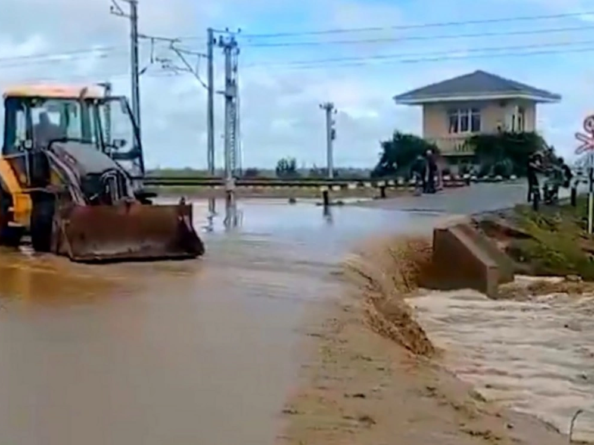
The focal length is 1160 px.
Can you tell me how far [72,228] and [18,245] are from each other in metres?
3.68

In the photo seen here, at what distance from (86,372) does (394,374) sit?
98.7 inches

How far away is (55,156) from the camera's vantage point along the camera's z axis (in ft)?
62.5

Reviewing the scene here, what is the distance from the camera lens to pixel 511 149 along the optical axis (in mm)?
63579

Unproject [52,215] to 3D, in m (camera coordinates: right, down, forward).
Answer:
(-3.98, -0.12, 18.80)

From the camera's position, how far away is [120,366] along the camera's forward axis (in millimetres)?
9174

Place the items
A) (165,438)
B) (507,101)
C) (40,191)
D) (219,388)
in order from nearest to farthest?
(165,438) → (219,388) → (40,191) → (507,101)

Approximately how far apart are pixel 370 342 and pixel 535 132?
57.1 metres

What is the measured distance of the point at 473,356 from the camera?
44.6ft

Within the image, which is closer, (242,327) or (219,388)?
(219,388)

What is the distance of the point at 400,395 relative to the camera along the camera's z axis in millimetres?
8671

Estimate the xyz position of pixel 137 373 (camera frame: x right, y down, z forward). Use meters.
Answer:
(-1.23, 1.17, 8.93)

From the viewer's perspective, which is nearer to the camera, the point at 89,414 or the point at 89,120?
the point at 89,414

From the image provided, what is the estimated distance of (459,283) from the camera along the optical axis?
20.3 m

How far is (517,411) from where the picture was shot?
10.2m

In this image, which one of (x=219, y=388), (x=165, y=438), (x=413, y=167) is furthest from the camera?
(x=413, y=167)

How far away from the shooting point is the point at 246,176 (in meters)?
66.8

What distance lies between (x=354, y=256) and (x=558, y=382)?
648 centimetres

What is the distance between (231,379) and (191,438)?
5.52ft

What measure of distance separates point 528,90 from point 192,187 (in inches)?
1151

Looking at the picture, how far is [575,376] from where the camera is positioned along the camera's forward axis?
494 inches

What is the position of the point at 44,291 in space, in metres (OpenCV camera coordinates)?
(-3.00, 0.82, 13.79)

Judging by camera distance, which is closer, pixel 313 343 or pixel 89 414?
pixel 89 414
